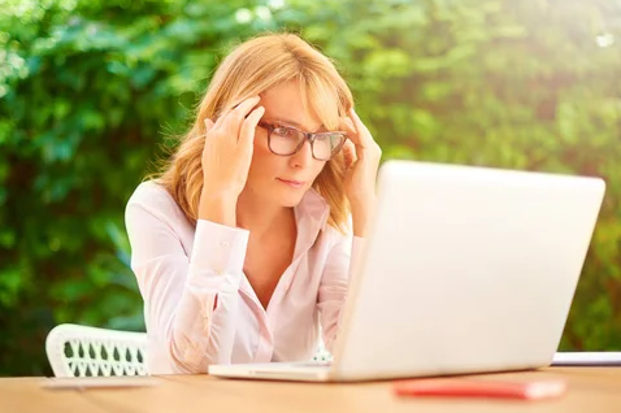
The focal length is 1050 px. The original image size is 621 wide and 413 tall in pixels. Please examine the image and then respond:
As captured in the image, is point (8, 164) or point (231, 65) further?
point (8, 164)

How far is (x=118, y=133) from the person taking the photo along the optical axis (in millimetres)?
4162

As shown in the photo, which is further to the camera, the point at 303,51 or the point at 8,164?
the point at 8,164

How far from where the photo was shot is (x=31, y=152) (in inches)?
161

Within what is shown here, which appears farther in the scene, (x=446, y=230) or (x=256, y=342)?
(x=256, y=342)

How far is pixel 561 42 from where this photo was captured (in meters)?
4.26

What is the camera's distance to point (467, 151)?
13.8 ft

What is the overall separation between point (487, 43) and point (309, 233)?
2.12 meters

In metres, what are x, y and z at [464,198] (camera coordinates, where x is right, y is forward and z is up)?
(0.21, 1.44, 0.01)

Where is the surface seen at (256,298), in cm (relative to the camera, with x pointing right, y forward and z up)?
(-12, 229, -20)

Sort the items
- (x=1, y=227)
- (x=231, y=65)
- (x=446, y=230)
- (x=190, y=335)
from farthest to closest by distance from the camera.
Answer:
(x=1, y=227)
(x=231, y=65)
(x=190, y=335)
(x=446, y=230)

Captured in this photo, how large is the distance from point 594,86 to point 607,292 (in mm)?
826

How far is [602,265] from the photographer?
13.6 feet

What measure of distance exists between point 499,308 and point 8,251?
2.97 m

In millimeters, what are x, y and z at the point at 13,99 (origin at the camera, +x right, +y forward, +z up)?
(-1148, 4052, 415)

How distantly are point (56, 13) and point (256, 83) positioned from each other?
6.93 ft

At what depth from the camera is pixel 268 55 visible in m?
2.35

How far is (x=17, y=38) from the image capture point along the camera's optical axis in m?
4.13

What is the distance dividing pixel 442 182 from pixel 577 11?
10.1 feet

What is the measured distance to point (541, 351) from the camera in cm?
172

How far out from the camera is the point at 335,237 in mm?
2537

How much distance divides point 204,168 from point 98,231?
6.73 ft

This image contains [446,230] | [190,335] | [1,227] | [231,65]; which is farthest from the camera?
[1,227]
